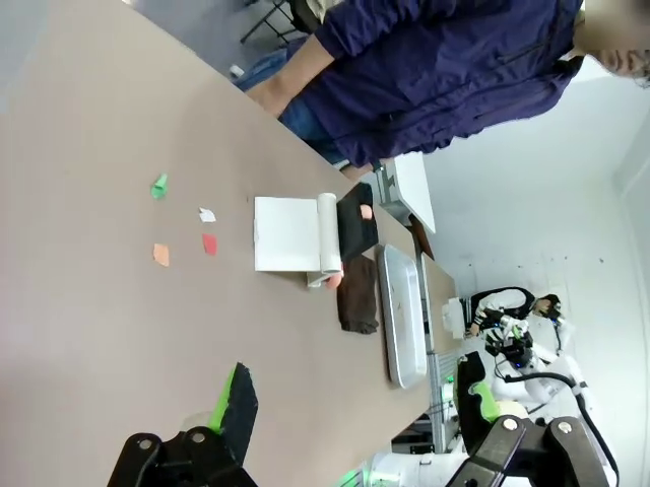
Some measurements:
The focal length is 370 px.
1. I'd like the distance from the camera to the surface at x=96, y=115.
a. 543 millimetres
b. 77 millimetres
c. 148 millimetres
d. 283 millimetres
d.
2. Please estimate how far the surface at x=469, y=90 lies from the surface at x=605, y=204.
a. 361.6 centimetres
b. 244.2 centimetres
a.
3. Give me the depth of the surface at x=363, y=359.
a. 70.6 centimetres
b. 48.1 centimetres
a.
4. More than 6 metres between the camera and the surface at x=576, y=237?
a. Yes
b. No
b.
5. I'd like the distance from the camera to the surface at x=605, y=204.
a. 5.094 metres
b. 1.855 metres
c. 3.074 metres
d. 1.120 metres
c.
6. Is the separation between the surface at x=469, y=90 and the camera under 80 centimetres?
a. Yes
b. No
a.
